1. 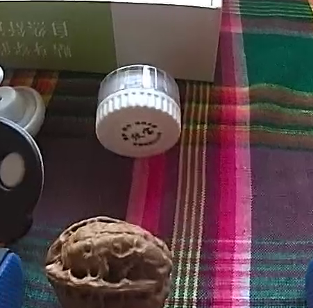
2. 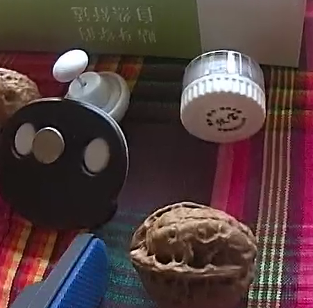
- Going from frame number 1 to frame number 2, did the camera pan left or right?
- left
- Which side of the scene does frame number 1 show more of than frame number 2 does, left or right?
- right
